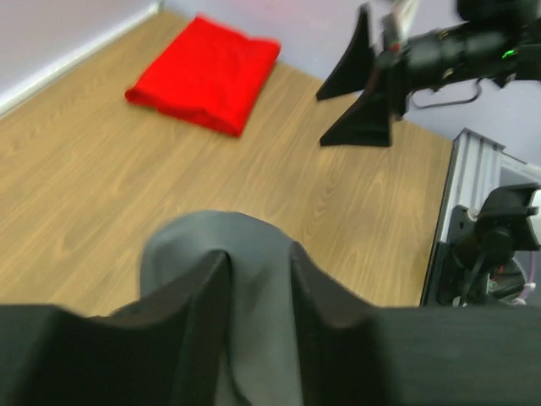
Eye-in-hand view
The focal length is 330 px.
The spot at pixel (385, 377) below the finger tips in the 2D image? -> yes
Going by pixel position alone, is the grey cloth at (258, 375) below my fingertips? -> yes
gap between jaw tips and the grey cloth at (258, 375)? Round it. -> 6 cm
